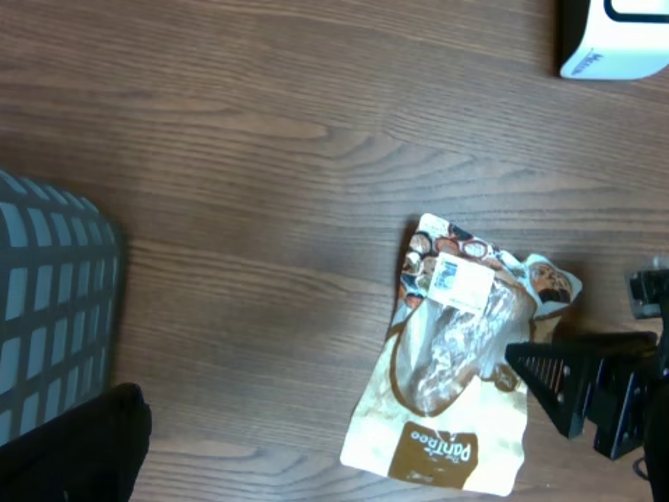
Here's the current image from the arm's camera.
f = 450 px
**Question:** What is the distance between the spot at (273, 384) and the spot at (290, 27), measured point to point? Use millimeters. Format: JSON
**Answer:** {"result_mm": 305}

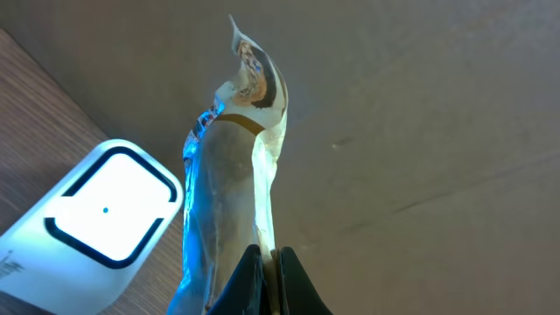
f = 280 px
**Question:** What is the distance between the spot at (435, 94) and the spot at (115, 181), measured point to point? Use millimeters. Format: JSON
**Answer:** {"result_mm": 275}

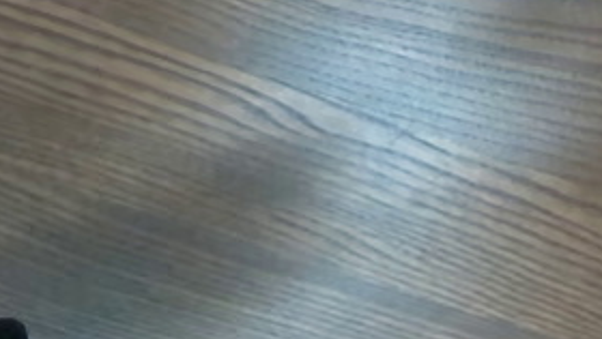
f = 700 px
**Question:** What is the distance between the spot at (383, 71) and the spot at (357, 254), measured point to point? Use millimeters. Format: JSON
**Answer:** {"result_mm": 83}

